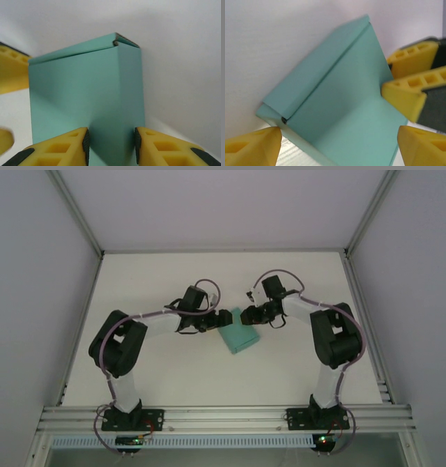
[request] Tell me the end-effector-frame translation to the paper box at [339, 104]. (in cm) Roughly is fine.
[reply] 0 centimeters to the right, 2 centimeters up, 1 centimeter forward
